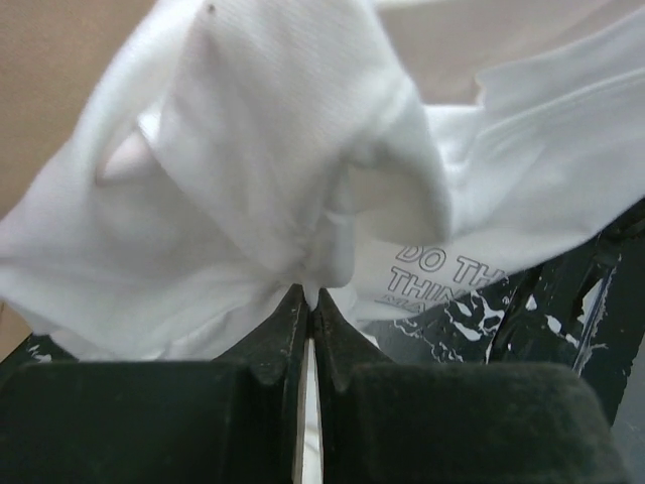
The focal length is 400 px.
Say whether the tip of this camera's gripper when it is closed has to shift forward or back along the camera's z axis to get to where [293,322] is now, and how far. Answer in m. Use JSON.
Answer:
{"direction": "back", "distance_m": 0.046}

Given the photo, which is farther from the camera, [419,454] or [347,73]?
[347,73]

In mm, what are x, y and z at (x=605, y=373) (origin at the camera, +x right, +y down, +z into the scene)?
(259, 115, 348)

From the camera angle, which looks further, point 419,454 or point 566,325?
point 566,325

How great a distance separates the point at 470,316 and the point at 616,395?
156 mm

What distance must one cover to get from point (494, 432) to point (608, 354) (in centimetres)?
41.7

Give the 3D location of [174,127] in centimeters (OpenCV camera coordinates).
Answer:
(-3.9, -3.3, 11.1)

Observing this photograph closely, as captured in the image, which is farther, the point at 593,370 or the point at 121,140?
the point at 593,370

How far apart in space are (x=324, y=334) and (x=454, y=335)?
0.853ft

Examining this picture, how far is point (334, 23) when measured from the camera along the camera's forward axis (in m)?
0.085

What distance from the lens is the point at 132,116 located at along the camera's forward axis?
0.384 feet

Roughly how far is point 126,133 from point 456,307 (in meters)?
0.286

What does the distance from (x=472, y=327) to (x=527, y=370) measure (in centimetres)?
32.2

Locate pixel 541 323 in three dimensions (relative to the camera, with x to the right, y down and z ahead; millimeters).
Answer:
(200, 69, 346)

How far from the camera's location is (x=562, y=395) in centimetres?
3.2

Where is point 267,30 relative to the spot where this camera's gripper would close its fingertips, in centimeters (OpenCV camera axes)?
(-0.9, -6.6, -6.2)

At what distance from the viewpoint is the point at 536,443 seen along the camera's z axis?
0.030 m

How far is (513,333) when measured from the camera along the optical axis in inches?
13.36

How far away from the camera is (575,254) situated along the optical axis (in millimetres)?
370

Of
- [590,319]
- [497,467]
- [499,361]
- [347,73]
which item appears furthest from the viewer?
[590,319]

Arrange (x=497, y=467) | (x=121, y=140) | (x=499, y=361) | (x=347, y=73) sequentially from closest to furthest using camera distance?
(x=497, y=467) → (x=347, y=73) → (x=121, y=140) → (x=499, y=361)

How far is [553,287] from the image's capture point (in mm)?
357

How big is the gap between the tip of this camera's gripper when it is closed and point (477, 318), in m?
0.233

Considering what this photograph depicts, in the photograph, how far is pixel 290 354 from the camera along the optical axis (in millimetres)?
82

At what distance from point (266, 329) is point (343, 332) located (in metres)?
0.019

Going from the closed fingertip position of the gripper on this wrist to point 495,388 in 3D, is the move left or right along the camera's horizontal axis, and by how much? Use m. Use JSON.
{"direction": "right", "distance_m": 0.017}

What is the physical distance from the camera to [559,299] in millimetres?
356
